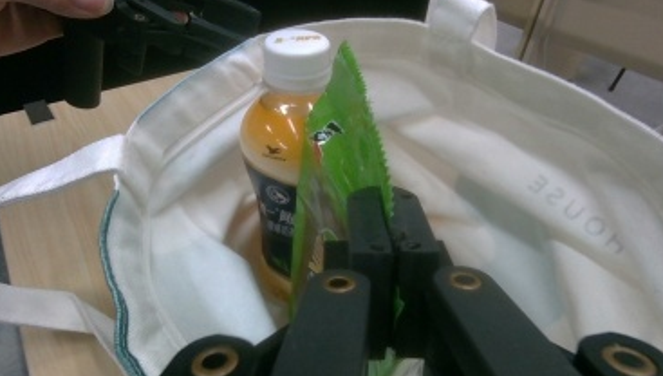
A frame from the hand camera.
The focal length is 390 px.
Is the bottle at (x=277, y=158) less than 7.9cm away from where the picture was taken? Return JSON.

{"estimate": false}

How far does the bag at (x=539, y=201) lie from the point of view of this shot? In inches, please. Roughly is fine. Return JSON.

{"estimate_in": 8}

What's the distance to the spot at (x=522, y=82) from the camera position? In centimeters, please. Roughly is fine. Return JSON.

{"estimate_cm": 17}

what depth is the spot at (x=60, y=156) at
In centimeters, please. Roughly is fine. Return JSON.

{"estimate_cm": 39}

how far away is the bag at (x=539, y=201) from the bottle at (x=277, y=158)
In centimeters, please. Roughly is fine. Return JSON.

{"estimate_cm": 14}

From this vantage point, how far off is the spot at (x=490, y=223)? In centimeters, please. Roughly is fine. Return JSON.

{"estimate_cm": 26}

